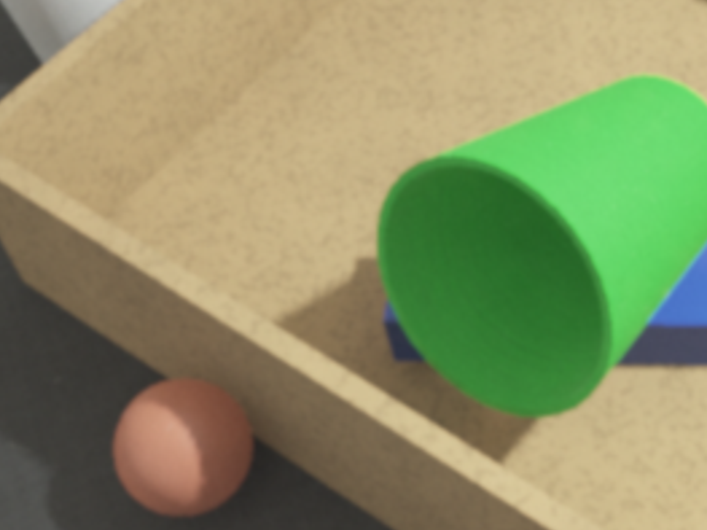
> How much more distant from the viewpoint is the ball seen at (x=184, y=447) than the point at (x=536, y=181)? Tell me briefly.
Around 0.076 m deeper.
> So how far away from us is the point at (x=334, y=375) in this picture? Tell me briefly.
Looks like 0.466 m.
> Compute the depth of the point at (x=565, y=149) in camera coordinates. Tell me briefly.
Looks like 0.448 m.
> What's the depth to the point at (x=278, y=267)? Tell me briefly.
Looks like 0.586 m.
